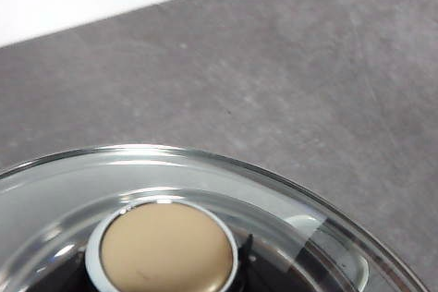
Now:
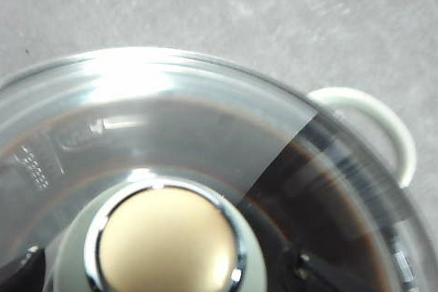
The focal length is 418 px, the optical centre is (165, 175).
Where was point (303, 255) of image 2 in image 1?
on the gripper
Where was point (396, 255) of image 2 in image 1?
out of view
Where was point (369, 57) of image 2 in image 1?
[342, 180]
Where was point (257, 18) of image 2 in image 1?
[250, 151]
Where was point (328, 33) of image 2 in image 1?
[308, 162]
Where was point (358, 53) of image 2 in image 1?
[333, 177]
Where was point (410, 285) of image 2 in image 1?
out of view
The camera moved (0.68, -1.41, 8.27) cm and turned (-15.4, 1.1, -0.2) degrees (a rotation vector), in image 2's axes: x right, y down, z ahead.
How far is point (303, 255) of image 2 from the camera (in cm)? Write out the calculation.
In image 1: it moves with the camera, so can't triangulate
Depth by eye ≈ 12.0 cm
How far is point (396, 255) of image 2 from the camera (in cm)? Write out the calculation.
In image 1: out of view, so can't triangulate
Depth by eye ≈ 18.7 cm
